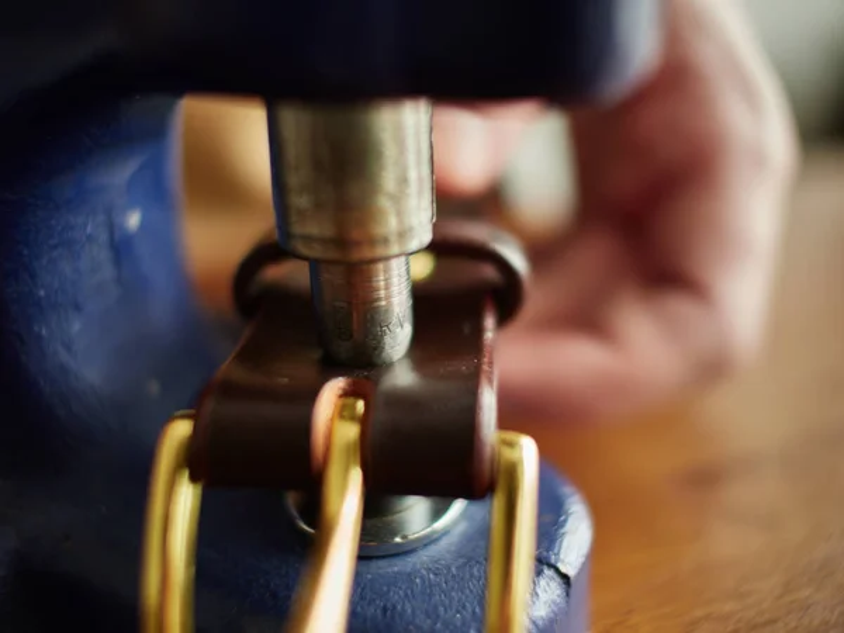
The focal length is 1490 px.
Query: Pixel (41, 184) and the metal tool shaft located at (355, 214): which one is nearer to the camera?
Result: the metal tool shaft located at (355, 214)
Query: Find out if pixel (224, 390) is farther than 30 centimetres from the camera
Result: no
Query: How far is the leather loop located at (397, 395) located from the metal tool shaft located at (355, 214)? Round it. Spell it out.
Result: two centimetres
